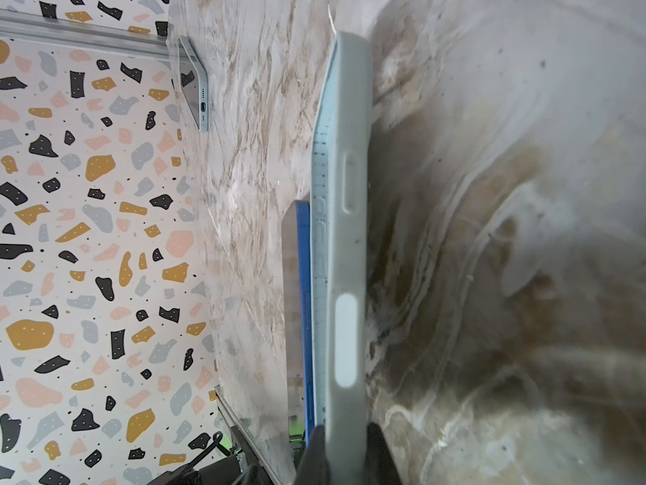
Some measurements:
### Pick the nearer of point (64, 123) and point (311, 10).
point (311, 10)

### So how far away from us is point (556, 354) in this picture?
81 mm

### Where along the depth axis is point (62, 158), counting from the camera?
695 mm

